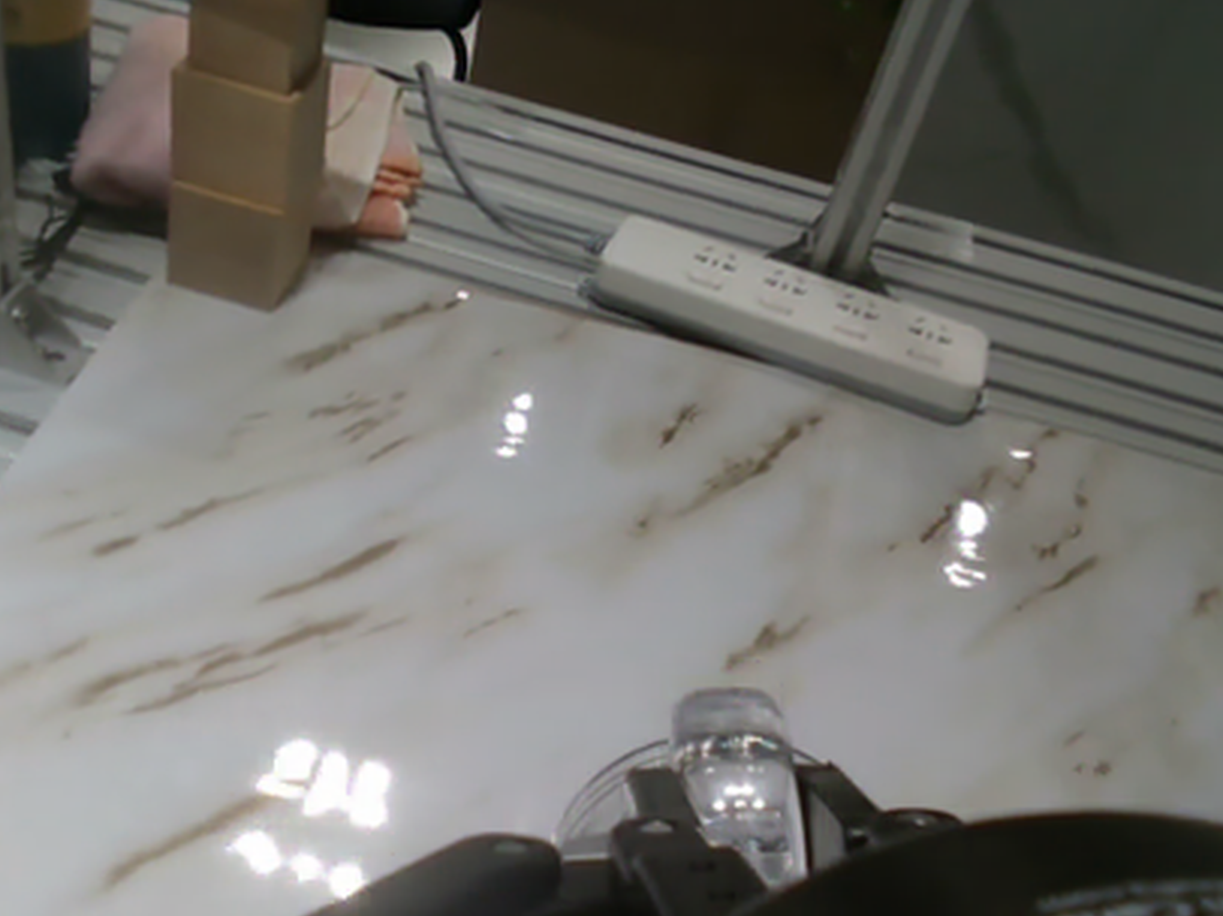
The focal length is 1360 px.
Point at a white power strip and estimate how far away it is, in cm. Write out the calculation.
Pixel: (863, 341)
Edges: (604, 253), (984, 380)
Size in pixels = sqrt((984 - 604)**2 + (380 - 253)**2) = 401 px
True size ~ 22.1 cm
Distance = focal length * true size / size in pixels = 1360 * 22.1 / 401 = 75.0 cm
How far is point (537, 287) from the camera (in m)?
0.782
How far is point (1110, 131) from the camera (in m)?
1.919
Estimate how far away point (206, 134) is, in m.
0.661
